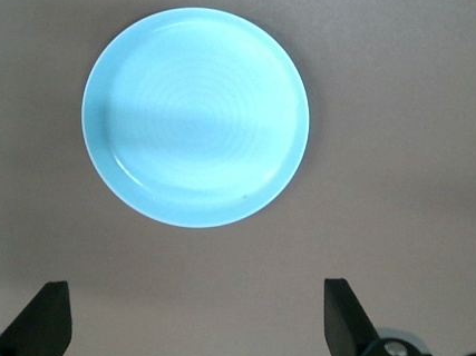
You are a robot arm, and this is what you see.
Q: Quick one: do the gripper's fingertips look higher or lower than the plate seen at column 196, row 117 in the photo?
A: lower
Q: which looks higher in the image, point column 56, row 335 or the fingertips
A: the fingertips
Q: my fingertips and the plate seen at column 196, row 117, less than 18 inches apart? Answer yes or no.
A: yes
